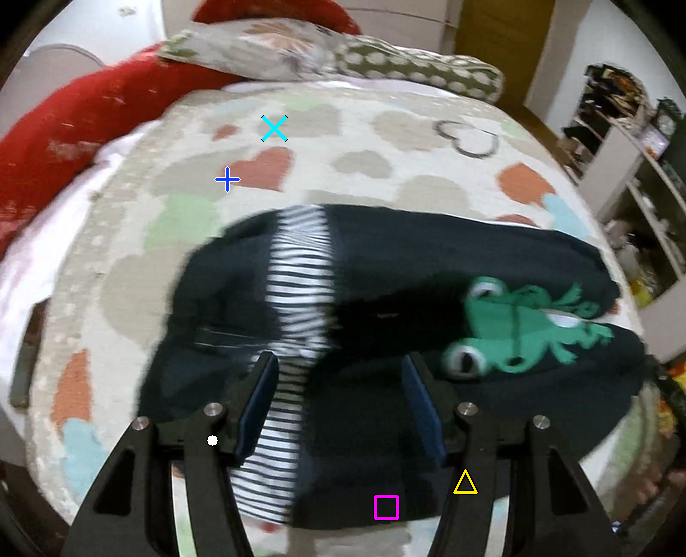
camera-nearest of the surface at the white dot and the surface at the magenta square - the surface at the white dot
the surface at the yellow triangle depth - 1.8 inches
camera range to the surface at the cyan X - 12.8 inches
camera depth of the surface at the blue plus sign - 10.5 inches
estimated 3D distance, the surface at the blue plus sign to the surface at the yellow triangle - 12.8 inches
